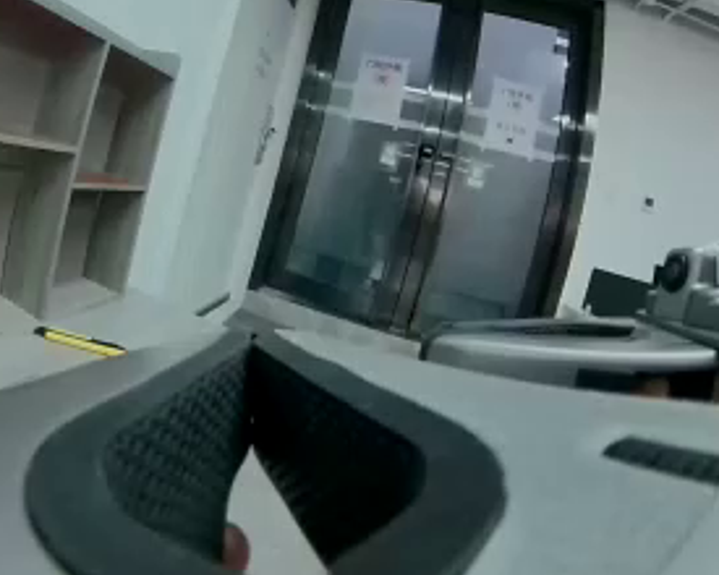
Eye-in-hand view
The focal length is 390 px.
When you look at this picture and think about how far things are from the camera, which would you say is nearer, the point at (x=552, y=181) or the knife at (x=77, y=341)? The knife at (x=77, y=341) is closest.
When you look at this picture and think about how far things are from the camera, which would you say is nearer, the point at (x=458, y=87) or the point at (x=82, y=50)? The point at (x=82, y=50) is closest.
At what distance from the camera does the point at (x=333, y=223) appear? I'd say 2.59m.
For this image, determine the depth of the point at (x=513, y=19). 2.28m, roughly.
